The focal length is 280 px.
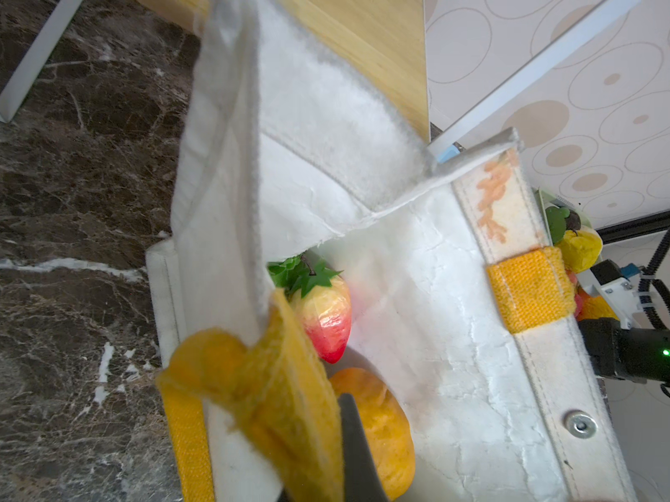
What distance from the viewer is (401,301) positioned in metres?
0.212

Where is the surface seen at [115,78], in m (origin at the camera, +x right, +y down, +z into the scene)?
(-0.209, -0.153, 0.262)

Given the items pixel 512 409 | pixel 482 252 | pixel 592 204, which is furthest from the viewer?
pixel 592 204

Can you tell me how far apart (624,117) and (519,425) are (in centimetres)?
59.1

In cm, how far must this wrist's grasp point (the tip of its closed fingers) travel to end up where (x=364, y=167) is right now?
8.6

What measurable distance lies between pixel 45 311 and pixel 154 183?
0.122 metres

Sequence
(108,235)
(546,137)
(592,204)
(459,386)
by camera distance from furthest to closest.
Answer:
(592,204), (546,137), (108,235), (459,386)

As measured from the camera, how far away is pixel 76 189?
8.82 inches

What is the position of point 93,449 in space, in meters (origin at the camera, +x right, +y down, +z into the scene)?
(-0.169, 0.130, 0.191)

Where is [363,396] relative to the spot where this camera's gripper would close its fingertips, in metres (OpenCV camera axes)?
(0.024, 0.048, 0.110)

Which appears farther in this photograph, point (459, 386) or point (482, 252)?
point (459, 386)

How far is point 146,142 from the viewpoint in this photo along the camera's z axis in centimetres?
26.1

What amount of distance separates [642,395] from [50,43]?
44.14 inches

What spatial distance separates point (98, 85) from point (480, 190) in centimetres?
33.1

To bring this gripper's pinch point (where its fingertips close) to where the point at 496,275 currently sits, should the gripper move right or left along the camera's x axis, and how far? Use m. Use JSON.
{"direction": "right", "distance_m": 0.092}

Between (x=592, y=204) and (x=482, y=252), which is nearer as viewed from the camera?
(x=482, y=252)

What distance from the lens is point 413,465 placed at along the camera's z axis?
0.666ft

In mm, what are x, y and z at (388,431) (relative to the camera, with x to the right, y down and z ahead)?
(37, 117, 195)

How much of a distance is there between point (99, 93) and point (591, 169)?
83.8 centimetres

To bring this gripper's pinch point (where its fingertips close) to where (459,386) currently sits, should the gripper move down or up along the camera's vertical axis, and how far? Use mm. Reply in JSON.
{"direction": "down", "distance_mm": 42}

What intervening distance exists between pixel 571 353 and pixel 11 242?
0.369 metres

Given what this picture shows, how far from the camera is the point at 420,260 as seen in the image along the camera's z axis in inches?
7.15

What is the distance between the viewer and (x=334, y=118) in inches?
3.51

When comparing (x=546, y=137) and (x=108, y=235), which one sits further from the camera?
(x=546, y=137)

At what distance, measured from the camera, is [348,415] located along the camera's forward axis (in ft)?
0.264

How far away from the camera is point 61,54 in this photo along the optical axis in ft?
0.798

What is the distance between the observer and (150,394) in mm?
215
